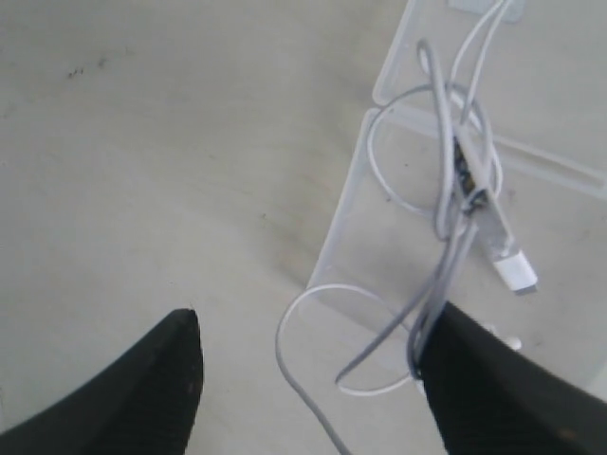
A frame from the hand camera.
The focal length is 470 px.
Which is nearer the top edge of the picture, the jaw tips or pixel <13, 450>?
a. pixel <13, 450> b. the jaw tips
b. the jaw tips
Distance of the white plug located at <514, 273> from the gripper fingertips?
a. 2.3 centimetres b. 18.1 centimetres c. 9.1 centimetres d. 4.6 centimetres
c. 9.1 centimetres
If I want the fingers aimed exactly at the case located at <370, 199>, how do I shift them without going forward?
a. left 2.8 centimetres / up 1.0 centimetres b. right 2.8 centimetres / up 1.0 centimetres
b. right 2.8 centimetres / up 1.0 centimetres
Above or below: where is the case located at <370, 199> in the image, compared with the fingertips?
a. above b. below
a. above
